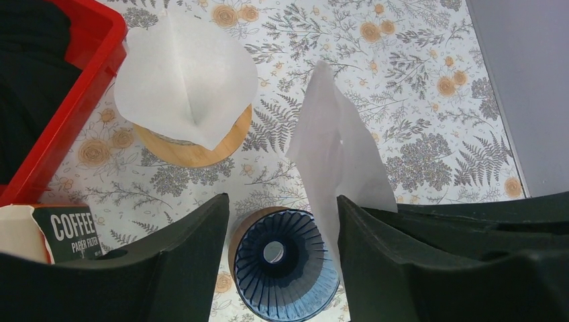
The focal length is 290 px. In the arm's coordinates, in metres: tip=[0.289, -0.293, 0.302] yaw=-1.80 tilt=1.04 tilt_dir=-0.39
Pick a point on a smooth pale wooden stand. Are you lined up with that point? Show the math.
Smooth pale wooden stand: at (184, 155)
Where the gripper would land if lowered straight down: (233, 205)
Gap right in the image ≈ -0.061 m
Gap up in the image ≈ 0.046 m
Image right, in the arm's axes = (cos(yaw), sin(yaw)) = (cos(-1.80), sin(-1.80)) = (-0.227, -0.974)
Image up, in the arm's axes = (-sin(yaw), cos(yaw)) = (0.974, -0.227)
Move = gap right * image right + gap up * image up = -0.061 * (-0.227, -0.974) + 0.046 * (0.974, -0.227) = (0.059, 0.049) m
Target = tip + move = (0.289, -0.293) + (0.059, 0.049) = (0.348, -0.244) m
Length of the move = sqrt(0.059^2 + 0.049^2) = 0.077 m
Lined up (within 0.02 m)? 0.077 >= 0.02, so no
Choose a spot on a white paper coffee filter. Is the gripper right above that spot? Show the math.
White paper coffee filter: at (186, 83)
Where the gripper would land if lowered straight down: (233, 205)
Gap right in the image ≈ -0.061 m
Gap up in the image ≈ 0.113 m
Image right, in the arm's axes = (cos(yaw), sin(yaw)) = (cos(-1.80), sin(-1.80)) = (-0.227, -0.974)
Image up, in the arm's axes = (-sin(yaw), cos(yaw)) = (0.974, -0.227)
Move = gap right * image right + gap up * image up = -0.061 * (-0.227, -0.974) + 0.113 * (0.974, -0.227) = (0.124, 0.034) m
Target = tip + move = (0.289, -0.293) + (0.124, 0.034) = (0.413, -0.259) m
Length of the move = sqrt(0.124^2 + 0.034^2) = 0.129 m
Lined up (within 0.02 m)? 0.129 >= 0.02, so no
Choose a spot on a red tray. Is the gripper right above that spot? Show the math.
Red tray: at (91, 18)
Where the gripper would land if lowered straight down: (233, 205)
Gap right in the image ≈ -0.190 m
Gap up in the image ≈ 0.233 m
Image right, in the arm's axes = (cos(yaw), sin(yaw)) = (cos(-1.80), sin(-1.80)) = (-0.227, -0.974)
Image up, in the arm's axes = (-sin(yaw), cos(yaw)) = (0.974, -0.227)
Move = gap right * image right + gap up * image up = -0.190 * (-0.227, -0.974) + 0.233 * (0.974, -0.227) = (0.270, 0.132) m
Target = tip + move = (0.289, -0.293) + (0.270, 0.132) = (0.559, -0.161) m
Length of the move = sqrt(0.270^2 + 0.132^2) = 0.301 m
Lined up (within 0.02 m)? 0.301 >= 0.02, so no
